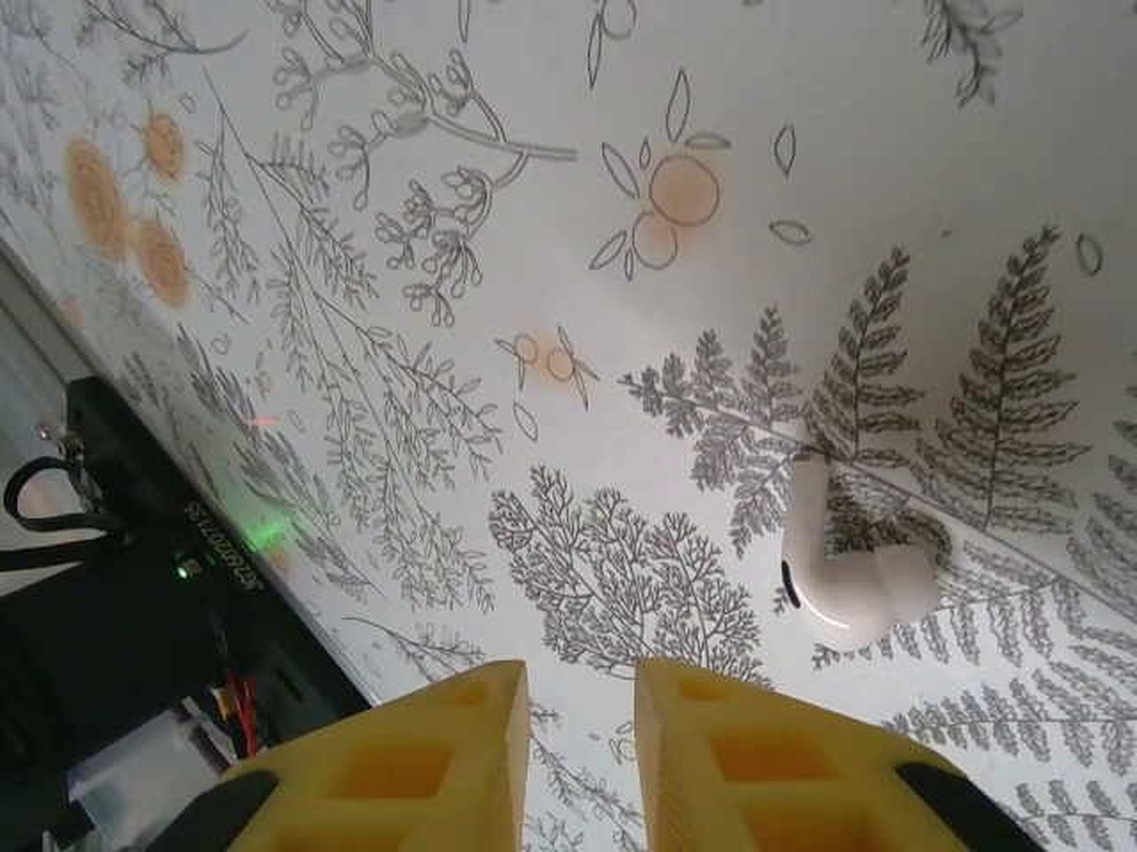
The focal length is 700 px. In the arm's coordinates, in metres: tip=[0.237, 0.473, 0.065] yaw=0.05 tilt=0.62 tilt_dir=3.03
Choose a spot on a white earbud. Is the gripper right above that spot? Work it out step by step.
White earbud: at (855, 595)
Going straight down, the gripper lands at: (733, 535)
Gap right in the image ≈ 0.025 m
Gap up in the image ≈ 0.001 m
Image right, in the arm's axes = (cos(yaw), sin(yaw)) = (cos(0.05), sin(0.05)) = (0.999, 0.050)
Image up, in the arm's axes = (-sin(yaw), cos(yaw)) = (-0.050, 0.999)
Move = gap right × image right + gap up × image up = 0.025 × (0.999, 0.050) + 0.001 × (-0.050, 0.999) = (0.025, 0.002) m
New position = tip + move = (0.237, 0.473) + (0.025, 0.002) = (0.262, 0.475) m
Length of the move = √(0.025² + 0.002²) = 0.025 m
Lined up (within 0.02 m)? 0.025 ≥ 0.02, so no
